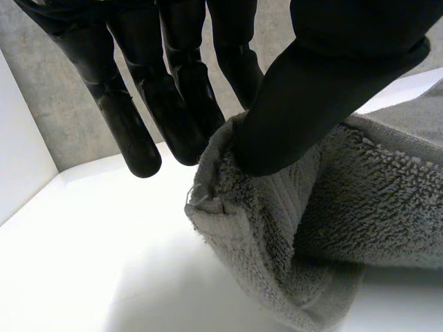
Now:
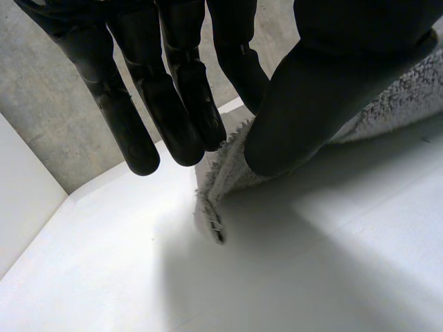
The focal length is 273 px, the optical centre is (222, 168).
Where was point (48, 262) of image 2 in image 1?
[35, 231]
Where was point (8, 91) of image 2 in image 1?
[30, 70]
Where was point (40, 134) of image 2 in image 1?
[48, 113]
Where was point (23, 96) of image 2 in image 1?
[41, 77]
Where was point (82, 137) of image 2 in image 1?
[84, 124]
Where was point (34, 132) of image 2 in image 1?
[43, 110]
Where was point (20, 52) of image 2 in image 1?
[50, 40]
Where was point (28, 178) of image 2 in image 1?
[28, 151]
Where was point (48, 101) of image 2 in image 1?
[62, 86]
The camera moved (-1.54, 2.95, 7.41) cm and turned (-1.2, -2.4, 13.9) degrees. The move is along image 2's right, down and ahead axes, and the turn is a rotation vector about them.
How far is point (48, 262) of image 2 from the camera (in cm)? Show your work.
In image 1: (35, 231)
Lens distortion: small
With the camera's turn undone = (35, 231) rotated by (1.2, 2.4, -13.9) degrees = (71, 264)
Disparity in x = 71 - 48 = 23 px
Pixels from centre = 71 - 222 = -151 px
Depth = (focal length × move right - pixels from centre × move ahead) / disparity = (273 × (-1.54) - (-151) × 7.41) / 23 = (-420.42 - (-1118.91)) / 23 = 698.49 / 23 = 30.4 cm
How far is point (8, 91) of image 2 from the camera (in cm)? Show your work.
In image 1: (30, 70)
Lens distortion: small
With the camera's turn undone = (30, 70) rotated by (1.2, 2.4, -13.9) degrees = (28, 113)
Disparity in y = 113 - 91 = 22 px
Pixels from centre = 113 - 168 = -55 px
Depth = (focal length × move down - pixels from centre × move ahead) / disparity = (273 × 2.95 - (-55) × 7.41) / 22 = (805.35 - (-407.55)) / 22 = 1212.9 / 22 = 55.1 cm
